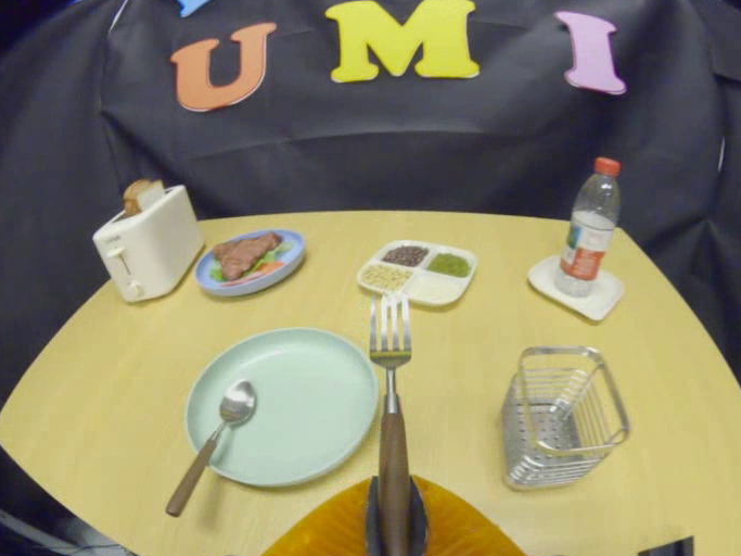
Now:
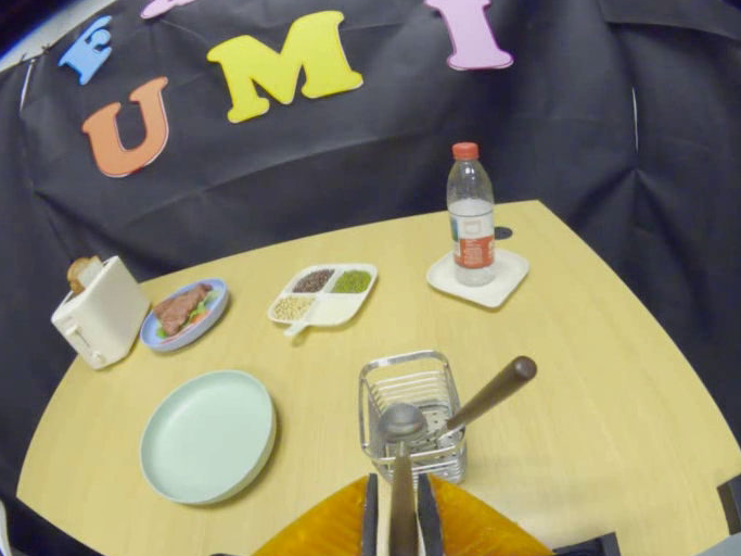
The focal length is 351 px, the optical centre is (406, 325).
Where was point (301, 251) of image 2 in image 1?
[384, 223]
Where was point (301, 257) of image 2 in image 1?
[385, 230]
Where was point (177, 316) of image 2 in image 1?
[241, 261]
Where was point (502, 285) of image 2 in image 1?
[601, 300]
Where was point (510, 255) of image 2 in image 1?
[604, 274]
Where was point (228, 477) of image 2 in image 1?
[299, 453]
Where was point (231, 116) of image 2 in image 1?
[335, 75]
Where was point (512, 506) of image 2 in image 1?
[611, 509]
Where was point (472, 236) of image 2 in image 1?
[591, 247]
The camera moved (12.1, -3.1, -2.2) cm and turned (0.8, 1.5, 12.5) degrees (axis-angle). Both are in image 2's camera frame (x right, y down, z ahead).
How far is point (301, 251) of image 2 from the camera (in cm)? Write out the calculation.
Match in image 1: (384, 223)
Lens distortion: too large to triangulate
Estimated depth ≈ 74.7 cm
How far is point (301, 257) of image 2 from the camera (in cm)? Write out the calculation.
Match in image 1: (385, 230)
Lens distortion: too large to triangulate
Estimated depth ≈ 72.0 cm
